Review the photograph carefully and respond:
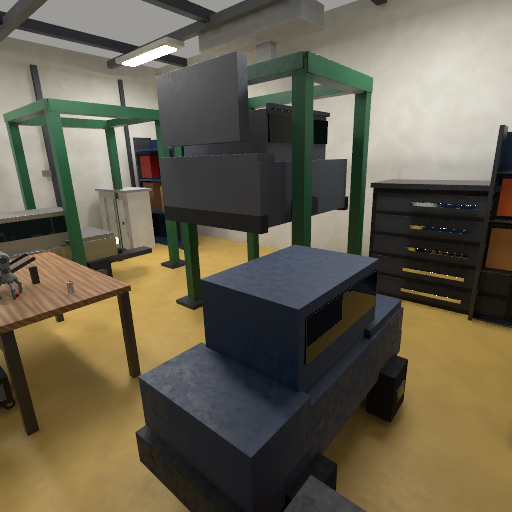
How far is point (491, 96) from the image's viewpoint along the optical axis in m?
4.106

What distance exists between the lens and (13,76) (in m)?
5.945

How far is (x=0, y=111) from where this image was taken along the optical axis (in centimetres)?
588.5

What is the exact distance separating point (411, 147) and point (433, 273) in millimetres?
2028

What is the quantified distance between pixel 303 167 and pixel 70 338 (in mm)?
3020

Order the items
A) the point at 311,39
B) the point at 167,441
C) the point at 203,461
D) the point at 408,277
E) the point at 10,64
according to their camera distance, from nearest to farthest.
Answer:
the point at 203,461 < the point at 167,441 < the point at 408,277 < the point at 311,39 < the point at 10,64

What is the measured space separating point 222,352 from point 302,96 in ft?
6.819

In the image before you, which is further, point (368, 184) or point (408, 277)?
point (368, 184)

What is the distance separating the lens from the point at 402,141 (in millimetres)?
4878

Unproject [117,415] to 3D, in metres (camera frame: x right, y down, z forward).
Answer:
(-1.032, 1.189, 2.458)

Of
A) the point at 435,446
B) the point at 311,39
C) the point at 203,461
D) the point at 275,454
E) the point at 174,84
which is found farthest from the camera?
the point at 311,39

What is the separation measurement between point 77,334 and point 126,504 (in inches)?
89.98

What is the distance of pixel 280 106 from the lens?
2.889m

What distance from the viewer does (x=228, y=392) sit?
5.053 feet

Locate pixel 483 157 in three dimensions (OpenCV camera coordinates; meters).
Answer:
(2.965, -1.284, 4.299)

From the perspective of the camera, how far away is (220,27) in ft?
16.806

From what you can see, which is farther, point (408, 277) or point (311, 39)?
point (311, 39)

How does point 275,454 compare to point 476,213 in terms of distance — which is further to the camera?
point 476,213

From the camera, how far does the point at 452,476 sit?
1917mm

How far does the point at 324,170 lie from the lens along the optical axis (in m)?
3.484

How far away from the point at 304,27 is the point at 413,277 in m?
3.715

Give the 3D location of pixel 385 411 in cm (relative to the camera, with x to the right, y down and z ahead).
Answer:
(90.0, 108.1, 229.2)

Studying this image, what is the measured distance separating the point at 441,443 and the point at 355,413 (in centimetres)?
55.1
